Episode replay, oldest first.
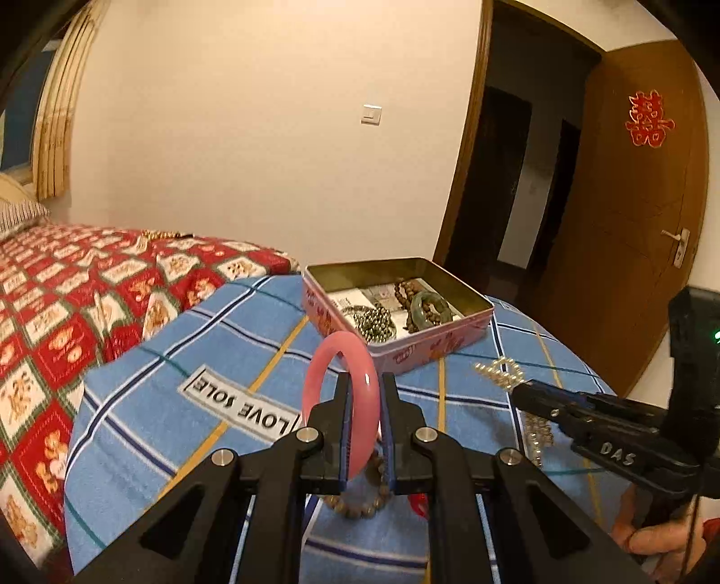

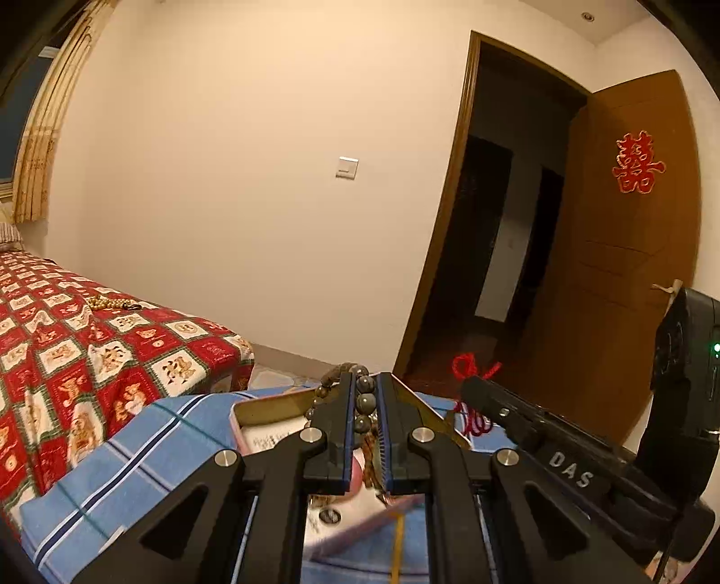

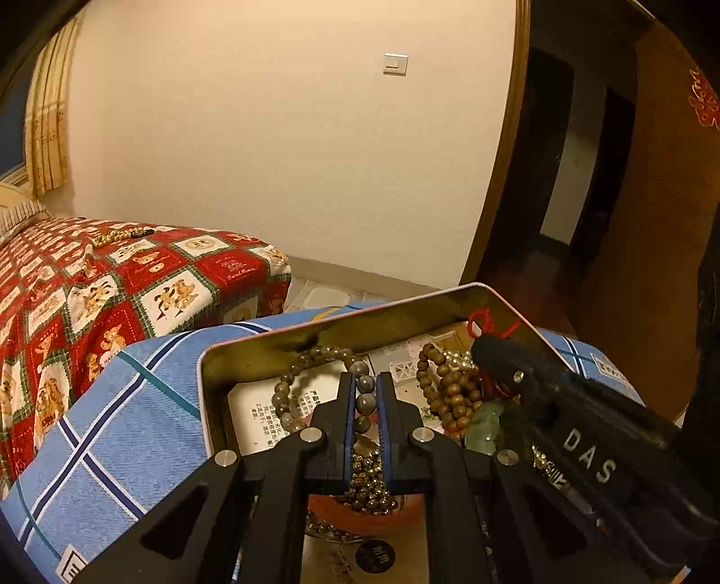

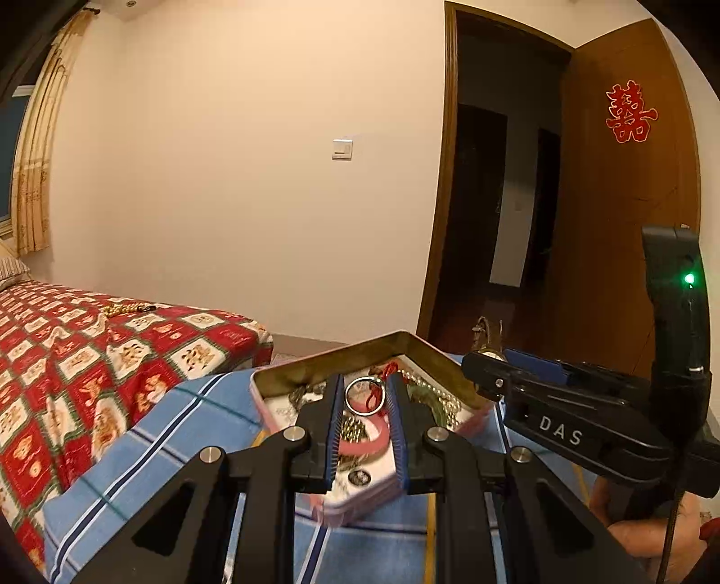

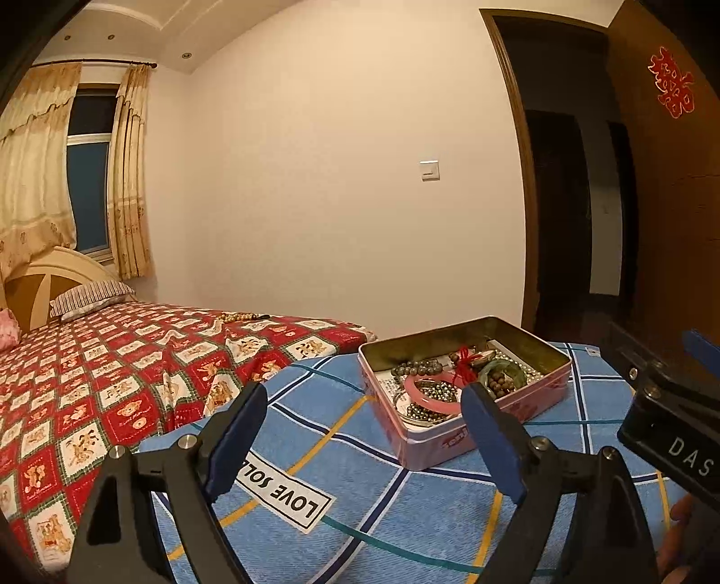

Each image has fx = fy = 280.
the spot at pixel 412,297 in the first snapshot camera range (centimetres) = 35
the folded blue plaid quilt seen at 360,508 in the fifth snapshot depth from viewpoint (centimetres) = 16
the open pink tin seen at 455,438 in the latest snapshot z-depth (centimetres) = 19
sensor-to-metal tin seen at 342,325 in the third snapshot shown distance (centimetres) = 16
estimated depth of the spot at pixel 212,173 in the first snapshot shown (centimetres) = 122
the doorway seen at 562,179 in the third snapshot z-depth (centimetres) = 201
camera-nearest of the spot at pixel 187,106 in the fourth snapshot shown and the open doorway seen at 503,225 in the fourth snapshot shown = spot at pixel 187,106 in the fourth snapshot shown
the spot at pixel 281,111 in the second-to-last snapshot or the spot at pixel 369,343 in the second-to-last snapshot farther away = spot at pixel 281,111 in the second-to-last snapshot
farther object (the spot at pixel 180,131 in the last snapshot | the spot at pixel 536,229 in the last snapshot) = spot at pixel 180,131 in the last snapshot
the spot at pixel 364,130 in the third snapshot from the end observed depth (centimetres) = 92
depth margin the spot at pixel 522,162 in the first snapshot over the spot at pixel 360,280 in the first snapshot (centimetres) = 195
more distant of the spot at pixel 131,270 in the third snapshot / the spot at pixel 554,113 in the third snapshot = spot at pixel 554,113 in the third snapshot
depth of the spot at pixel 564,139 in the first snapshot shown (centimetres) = 207
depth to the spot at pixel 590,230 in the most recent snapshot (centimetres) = 204
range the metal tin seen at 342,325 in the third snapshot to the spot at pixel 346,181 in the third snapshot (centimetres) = 106
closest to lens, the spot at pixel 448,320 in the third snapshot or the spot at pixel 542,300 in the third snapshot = spot at pixel 448,320 in the third snapshot
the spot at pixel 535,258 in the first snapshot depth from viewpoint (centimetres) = 282
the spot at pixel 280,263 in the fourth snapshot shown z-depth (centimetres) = 129
